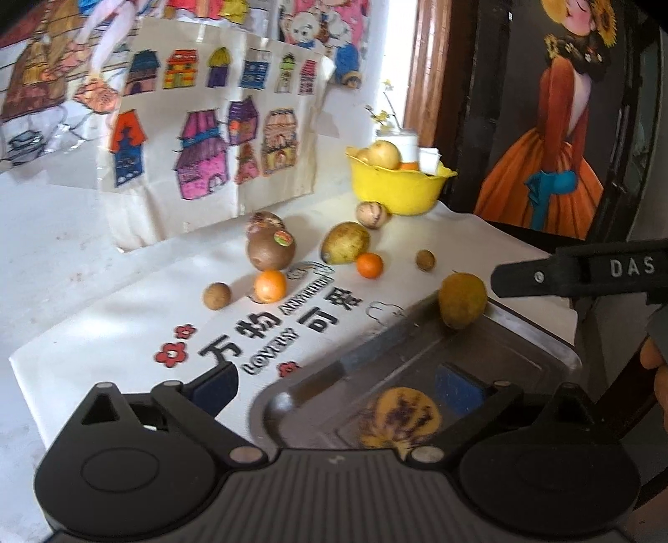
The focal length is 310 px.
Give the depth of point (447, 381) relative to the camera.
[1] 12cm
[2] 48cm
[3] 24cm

1

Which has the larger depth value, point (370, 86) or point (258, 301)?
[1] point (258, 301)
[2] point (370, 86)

2

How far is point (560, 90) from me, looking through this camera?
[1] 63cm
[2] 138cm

1

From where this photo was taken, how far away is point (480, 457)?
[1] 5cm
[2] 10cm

1

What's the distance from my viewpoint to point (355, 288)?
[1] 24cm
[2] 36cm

2

